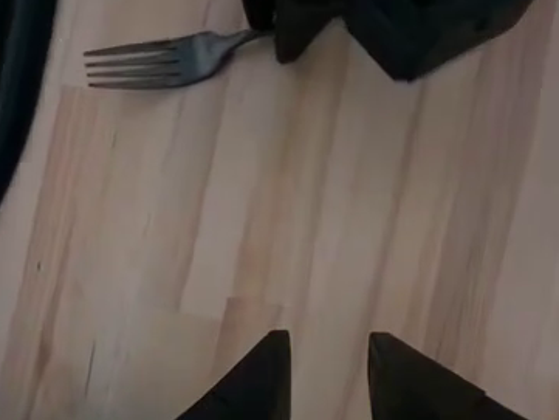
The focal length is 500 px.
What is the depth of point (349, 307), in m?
0.227
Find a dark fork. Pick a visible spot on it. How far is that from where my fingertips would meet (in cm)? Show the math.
Where the fingertips would meet: at (342, 360), depth ≈ 11.0 cm
Dark fork: at (166, 64), depth ≈ 25.4 cm
Forward = object depth − fingertip depth = 25.4 − 11.0 = 14.4 cm
Right of the fingertips ≈ -7.6 cm
Down from the fingertips ≈ -12.5 cm
Distance = √(forward² + right² + down²) = √(14.4² + (-7.6)² + (-12.5)²) = 20.5 cm
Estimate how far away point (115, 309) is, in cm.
24.8
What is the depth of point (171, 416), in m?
0.238
